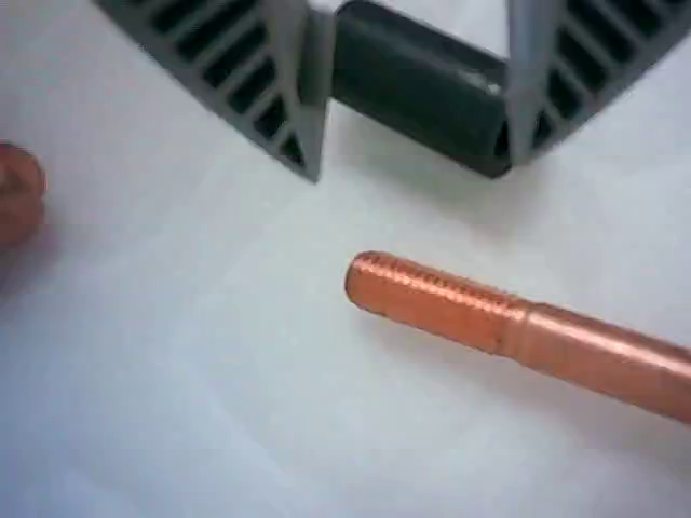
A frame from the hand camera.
Q: From the camera's point of view, is the surface at (x=405, y=189) more than 39 centimeters away? Reply YES or NO.
A: NO
Q: How far away does the surface at (x=407, y=253) sit from the point where this was shot? (Unit: centimetres)
A: 19.1
Q: Calculate the distance from the surface at (x=337, y=264) to the surface at (x=338, y=260). (Unit: centimetres)
A: 0.2
Q: If you stretched a string from the surface at (x=405, y=189) straight to the surface at (x=22, y=336), how long would it be? (Unit: centimetres)
A: 15.6
Q: From the viewpoint of this shot, is the surface at (x=338, y=260) under 9 centimeters away? Reply YES or NO.
A: NO
Q: Guess how far the surface at (x=22, y=336) is from the lens. (Unit: centimetres)
A: 18.6
Q: What's the camera's distance to the surface at (x=337, y=264)? (Unit: centimetres)
A: 19.0
